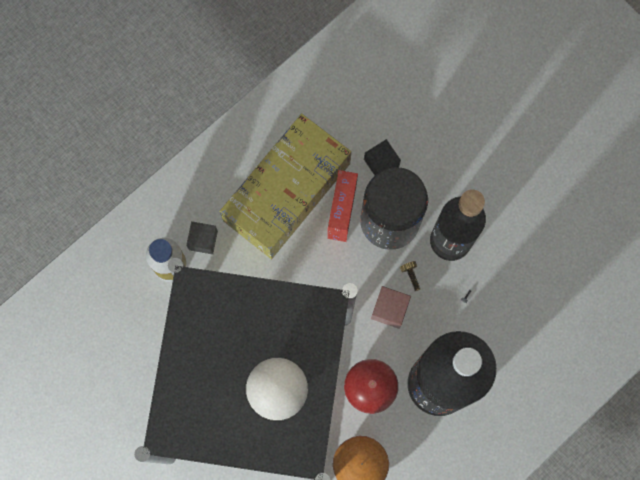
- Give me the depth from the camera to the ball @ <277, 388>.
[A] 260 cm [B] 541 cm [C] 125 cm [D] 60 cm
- C
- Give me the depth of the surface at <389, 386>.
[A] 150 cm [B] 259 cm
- A
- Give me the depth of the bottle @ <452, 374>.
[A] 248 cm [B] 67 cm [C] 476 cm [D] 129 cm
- D
